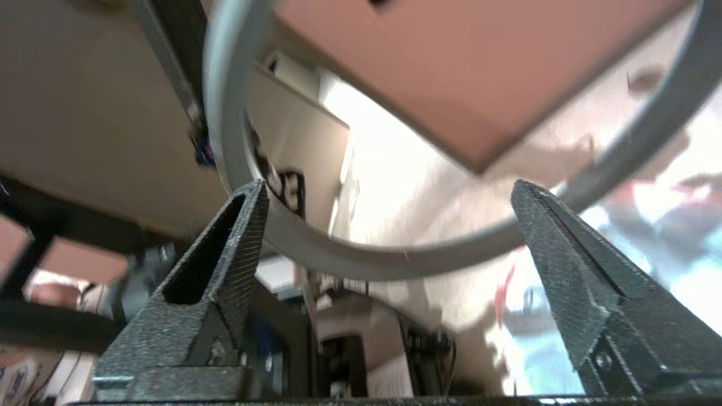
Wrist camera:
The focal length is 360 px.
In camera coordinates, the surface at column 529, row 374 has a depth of fifteen inches.
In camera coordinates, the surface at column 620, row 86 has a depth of twenty-eight inches.
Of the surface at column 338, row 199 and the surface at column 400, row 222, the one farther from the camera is the surface at column 338, row 199.
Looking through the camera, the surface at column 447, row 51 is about twenty-seven inches away.
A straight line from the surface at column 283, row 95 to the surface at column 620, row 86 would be forty inches long.
